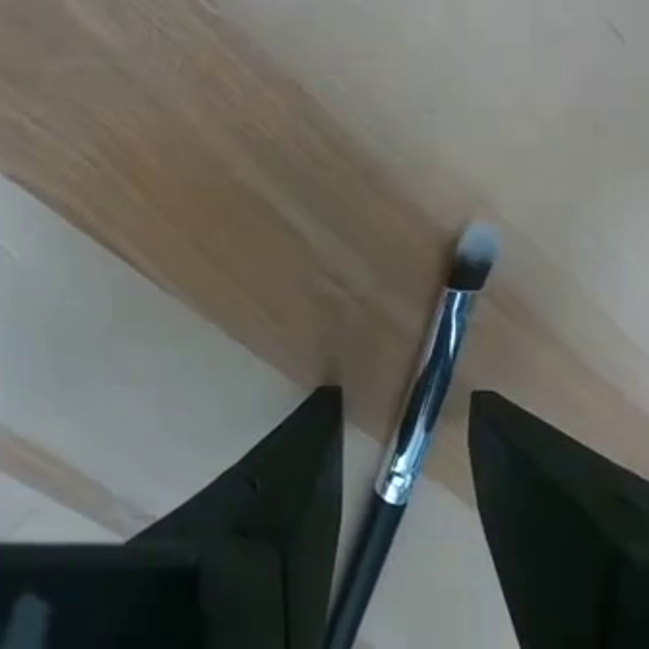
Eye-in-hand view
Prompt: Where is the brush left-right relative to the gripper fingers, and how far? Reply in plain English.
Response: The lateral shift required before the jaws line up with the brush is 1.1 centimetres to the right.

